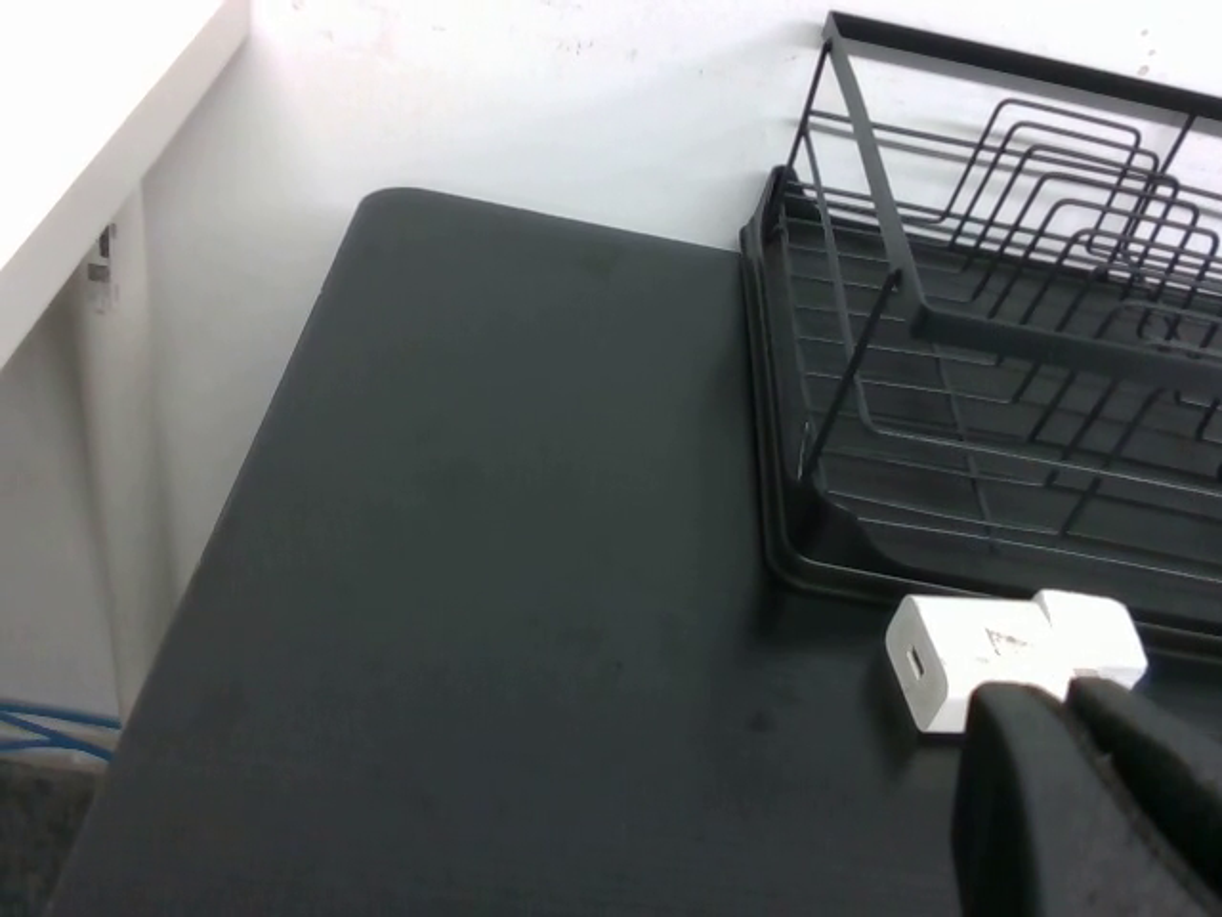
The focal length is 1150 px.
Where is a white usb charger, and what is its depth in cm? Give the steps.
Pixel: (948, 644)
Edge pixels: (896, 673), (1127, 613)
Apparent span = sqrt((1127 - 896)^2 + (673 - 613)^2) = 239 px
Physical span ≈ 10.0 cm
Distance = focal length * physical span / apparent span = 1150 * 10.0 / 239 = 48.1 cm
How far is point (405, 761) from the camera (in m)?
0.38
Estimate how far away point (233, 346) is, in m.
0.84
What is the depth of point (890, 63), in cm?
69.0
